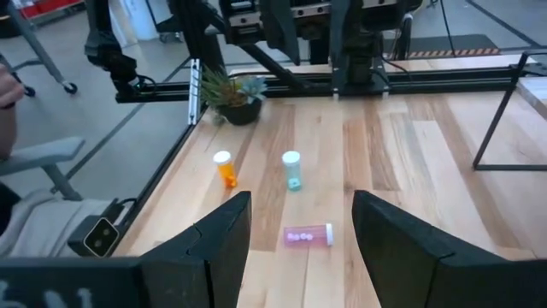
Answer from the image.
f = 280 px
### If a robot asked for the item further left, in the camera's view, chose wrongly, which did it take, the white cap at <220, 158> or the pink bottle at <314, 235>?
the pink bottle

### Which way would a fan aimed from the pink bottle at <314, 235> at the white cap at <220, 158> push the air, right or left as seen by the camera?
left

